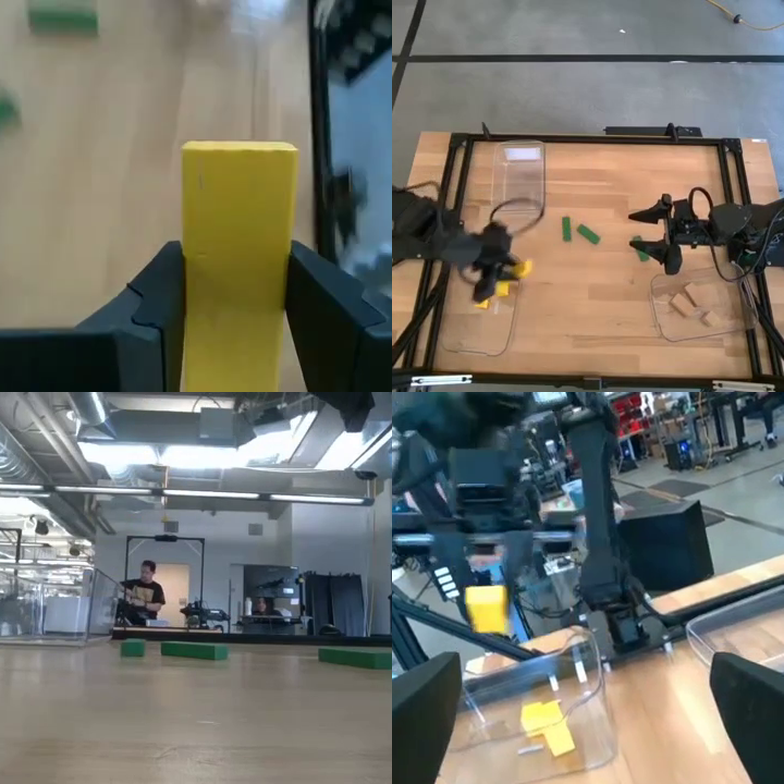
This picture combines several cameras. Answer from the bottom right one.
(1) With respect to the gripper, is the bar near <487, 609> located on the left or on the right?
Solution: left
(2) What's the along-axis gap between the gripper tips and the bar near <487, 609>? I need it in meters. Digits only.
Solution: 0.214
